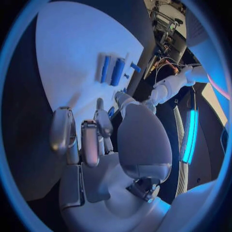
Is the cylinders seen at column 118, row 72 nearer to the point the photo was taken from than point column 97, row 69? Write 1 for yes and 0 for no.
0
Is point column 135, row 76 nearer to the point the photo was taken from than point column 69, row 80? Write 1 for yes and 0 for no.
0
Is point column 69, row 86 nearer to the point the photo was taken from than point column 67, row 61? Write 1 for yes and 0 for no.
0
